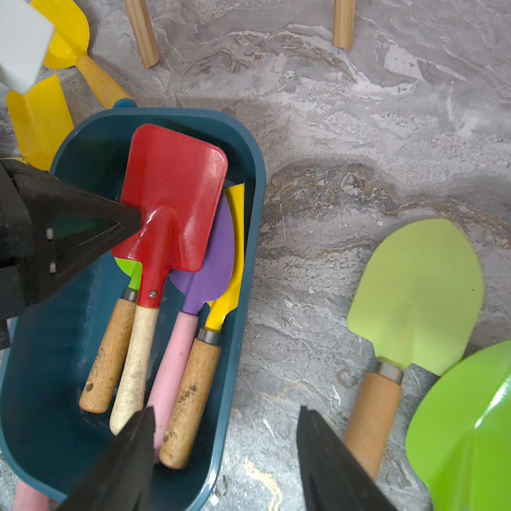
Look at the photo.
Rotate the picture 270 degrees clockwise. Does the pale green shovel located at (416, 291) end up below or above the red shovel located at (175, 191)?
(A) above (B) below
A
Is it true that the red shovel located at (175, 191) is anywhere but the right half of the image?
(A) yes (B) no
A
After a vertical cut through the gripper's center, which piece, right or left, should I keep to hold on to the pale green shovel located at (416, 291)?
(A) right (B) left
A
